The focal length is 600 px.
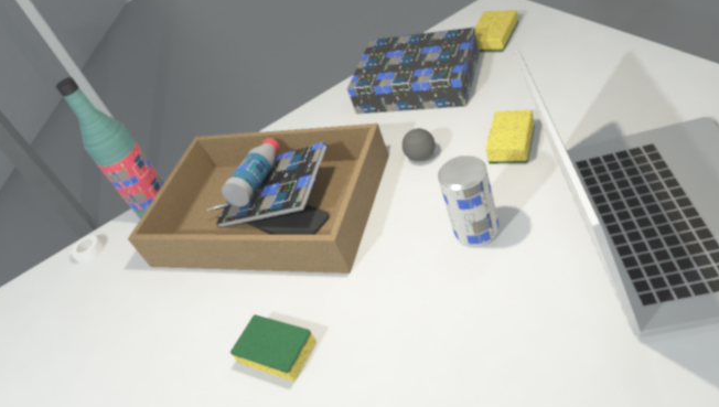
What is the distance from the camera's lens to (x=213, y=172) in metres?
1.183

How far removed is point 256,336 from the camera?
2.713ft

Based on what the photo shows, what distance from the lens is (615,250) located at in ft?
2.535

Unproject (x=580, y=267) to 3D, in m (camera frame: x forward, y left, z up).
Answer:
(0.785, -0.286, -0.082)

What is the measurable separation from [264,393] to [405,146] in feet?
1.468

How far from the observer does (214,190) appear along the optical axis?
114.0 centimetres

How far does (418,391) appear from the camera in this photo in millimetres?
732

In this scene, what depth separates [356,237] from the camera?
36.18 inches

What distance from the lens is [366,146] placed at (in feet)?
3.201

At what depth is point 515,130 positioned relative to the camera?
0.954m

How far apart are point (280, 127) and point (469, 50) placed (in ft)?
1.334

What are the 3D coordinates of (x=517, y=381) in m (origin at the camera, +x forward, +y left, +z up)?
(0.704, -0.182, -0.205)

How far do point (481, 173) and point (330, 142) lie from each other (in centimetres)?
35.5

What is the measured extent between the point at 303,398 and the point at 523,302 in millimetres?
305

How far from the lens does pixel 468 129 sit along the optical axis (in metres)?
1.047

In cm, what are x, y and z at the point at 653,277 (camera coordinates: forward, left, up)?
(73.1, -35.3, -8.8)

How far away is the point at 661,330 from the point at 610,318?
56mm
